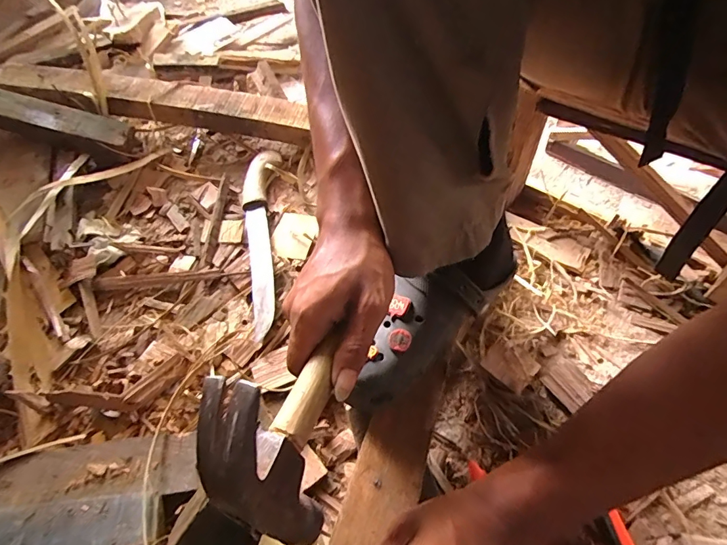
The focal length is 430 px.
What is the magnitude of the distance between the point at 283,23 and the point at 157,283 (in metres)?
0.829

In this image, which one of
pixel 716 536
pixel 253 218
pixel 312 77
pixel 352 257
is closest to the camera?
pixel 352 257

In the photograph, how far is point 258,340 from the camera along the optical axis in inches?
21.08

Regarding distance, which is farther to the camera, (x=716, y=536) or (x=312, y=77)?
(x=716, y=536)

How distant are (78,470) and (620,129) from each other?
693mm

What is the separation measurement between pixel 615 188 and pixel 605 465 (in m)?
0.544

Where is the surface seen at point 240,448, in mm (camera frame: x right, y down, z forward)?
(-63, 89, 216)

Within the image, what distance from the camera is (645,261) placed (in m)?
0.553

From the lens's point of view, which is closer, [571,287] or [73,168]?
[571,287]

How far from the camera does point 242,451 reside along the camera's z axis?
0.216m

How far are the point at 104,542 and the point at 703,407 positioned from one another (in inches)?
18.80

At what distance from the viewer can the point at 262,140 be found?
0.797m

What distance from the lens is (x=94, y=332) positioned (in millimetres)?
575

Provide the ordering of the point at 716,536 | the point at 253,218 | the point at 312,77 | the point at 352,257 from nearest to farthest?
1. the point at 352,257
2. the point at 312,77
3. the point at 716,536
4. the point at 253,218

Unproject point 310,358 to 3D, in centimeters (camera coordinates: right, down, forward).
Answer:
(-3.7, 6.0, 29.7)

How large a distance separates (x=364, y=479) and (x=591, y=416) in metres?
0.183

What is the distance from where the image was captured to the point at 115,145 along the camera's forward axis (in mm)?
702

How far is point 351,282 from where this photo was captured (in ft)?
0.971

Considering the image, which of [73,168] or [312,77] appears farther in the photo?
[73,168]

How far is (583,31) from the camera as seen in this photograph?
0.357 meters

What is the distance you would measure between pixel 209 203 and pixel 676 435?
0.660 meters

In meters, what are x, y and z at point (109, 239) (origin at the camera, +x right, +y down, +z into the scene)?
(-0.389, -0.051, 0.642)

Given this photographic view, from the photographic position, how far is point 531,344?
52.9cm
